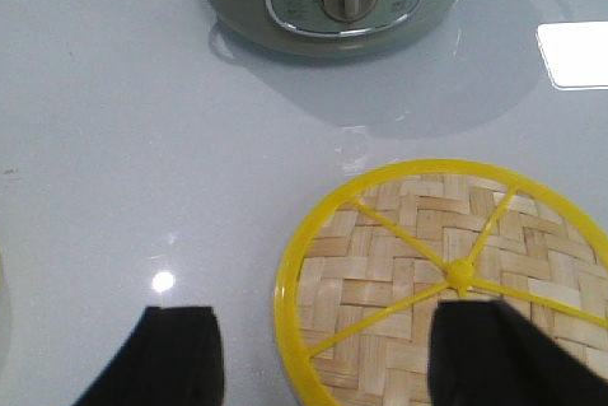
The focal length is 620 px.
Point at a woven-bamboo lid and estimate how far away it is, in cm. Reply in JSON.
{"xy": [417, 233], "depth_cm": 39.2}
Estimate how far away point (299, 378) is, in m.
0.351
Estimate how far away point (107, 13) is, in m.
0.597
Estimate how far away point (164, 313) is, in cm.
10.0
